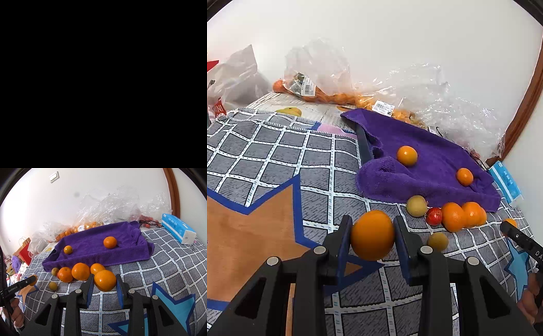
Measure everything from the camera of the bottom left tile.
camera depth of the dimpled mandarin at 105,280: 9.7 cm.
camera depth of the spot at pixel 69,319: 3.8 cm.
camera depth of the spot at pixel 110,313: 10.4 cm.
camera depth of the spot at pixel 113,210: 33.5 cm.
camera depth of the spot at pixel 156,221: 30.8 cm.
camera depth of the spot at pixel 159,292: 10.6 cm.
